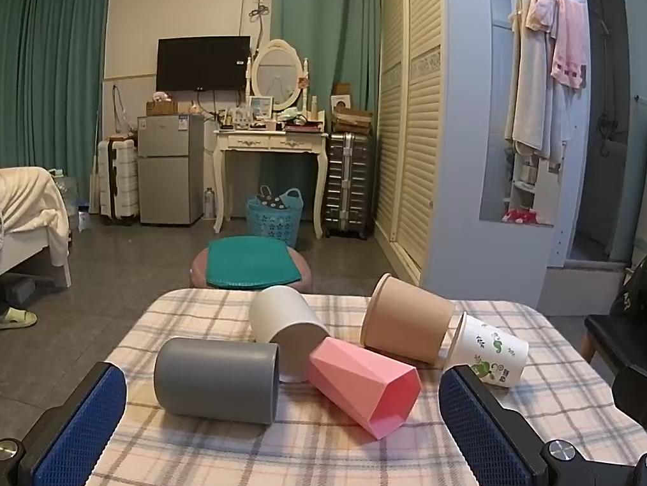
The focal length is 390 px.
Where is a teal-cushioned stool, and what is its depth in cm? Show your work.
Pixel: (233, 261)
Edges: (193, 260), (308, 265)
Size in the image = √((308 − 193)² + (265 − 260)²) = 115 px
Actual size ≈ 25.3 cm
Depth = focal length × actual size ÷ size in the image = 390 × 25.3 ÷ 115 = 85.8 cm
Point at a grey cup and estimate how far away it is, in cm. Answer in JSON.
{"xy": [201, 377], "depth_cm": 30.7}
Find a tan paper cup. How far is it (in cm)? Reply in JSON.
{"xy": [407, 319], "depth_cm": 39.9}
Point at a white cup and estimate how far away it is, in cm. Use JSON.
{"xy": [282, 319], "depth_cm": 38.2}
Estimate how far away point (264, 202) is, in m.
2.337
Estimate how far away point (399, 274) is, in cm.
203.0
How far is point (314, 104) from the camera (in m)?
2.776
